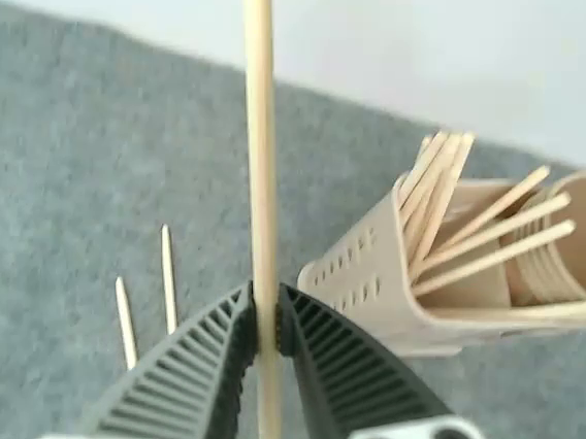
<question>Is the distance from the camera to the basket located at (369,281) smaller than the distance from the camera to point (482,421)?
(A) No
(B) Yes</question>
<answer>(B) Yes</answer>
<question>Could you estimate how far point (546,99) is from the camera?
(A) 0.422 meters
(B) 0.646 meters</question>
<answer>(A) 0.422 meters</answer>
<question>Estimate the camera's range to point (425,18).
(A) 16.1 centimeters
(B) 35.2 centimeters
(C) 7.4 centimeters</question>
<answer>(B) 35.2 centimeters</answer>
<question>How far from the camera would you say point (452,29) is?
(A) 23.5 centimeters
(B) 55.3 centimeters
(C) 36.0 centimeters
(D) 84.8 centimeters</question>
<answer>(C) 36.0 centimeters</answer>
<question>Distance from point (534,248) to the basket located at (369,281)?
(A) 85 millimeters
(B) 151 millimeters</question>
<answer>(A) 85 millimeters</answer>
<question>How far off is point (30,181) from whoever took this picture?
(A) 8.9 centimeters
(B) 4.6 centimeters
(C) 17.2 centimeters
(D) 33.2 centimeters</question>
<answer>(D) 33.2 centimeters</answer>
